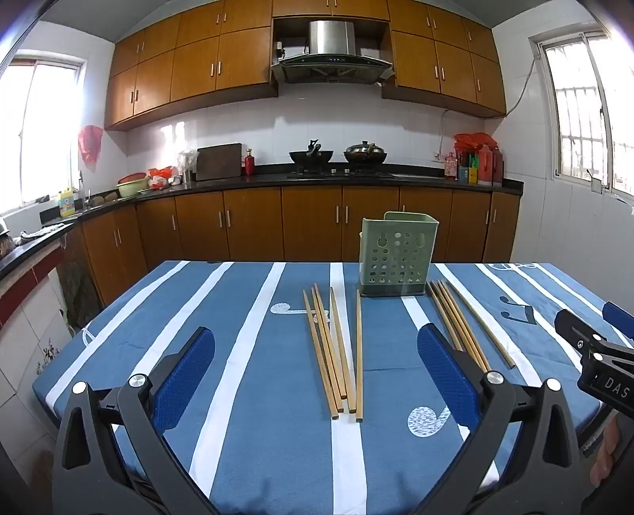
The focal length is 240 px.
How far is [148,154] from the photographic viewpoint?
1.821 meters

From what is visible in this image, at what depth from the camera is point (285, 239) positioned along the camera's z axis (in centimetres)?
157.9

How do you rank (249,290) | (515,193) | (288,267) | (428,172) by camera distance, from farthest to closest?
(428,172)
(515,193)
(288,267)
(249,290)

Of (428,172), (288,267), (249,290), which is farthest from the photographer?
(428,172)

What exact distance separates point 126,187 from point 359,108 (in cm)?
211.9

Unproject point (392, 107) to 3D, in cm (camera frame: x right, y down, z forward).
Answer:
(65.9, -130.2, 176.0)

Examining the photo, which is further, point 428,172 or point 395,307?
point 428,172

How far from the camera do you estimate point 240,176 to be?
1.849 m

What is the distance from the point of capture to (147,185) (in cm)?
174.7

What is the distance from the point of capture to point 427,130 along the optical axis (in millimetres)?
1826

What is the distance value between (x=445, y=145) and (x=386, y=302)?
2.123 metres

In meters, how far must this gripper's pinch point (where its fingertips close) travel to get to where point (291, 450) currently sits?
0.150

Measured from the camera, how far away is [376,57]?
62.25 inches

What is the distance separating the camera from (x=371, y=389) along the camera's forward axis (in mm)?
241

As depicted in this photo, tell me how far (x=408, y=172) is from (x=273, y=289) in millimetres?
1925

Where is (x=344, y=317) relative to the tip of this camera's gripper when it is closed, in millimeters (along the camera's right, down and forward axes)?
(45, 60, 246)

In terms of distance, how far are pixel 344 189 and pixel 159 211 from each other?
4.265 ft

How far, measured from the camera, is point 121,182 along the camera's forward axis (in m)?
1.589

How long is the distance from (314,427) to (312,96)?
214.8 centimetres

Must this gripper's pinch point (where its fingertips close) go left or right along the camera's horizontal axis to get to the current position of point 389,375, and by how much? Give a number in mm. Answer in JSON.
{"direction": "right", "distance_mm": 87}

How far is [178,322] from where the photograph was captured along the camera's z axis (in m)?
0.348

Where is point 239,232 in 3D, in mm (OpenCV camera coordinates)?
(-501, -163, 1551)

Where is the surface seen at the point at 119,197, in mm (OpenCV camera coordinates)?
(-1802, -551, 1661)

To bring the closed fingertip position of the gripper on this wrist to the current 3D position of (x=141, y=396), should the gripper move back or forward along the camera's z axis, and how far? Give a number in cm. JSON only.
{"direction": "back", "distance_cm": 7.8}

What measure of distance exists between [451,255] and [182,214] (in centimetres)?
196.2

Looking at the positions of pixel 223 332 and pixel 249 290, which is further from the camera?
pixel 249 290

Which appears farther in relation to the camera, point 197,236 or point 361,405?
point 197,236
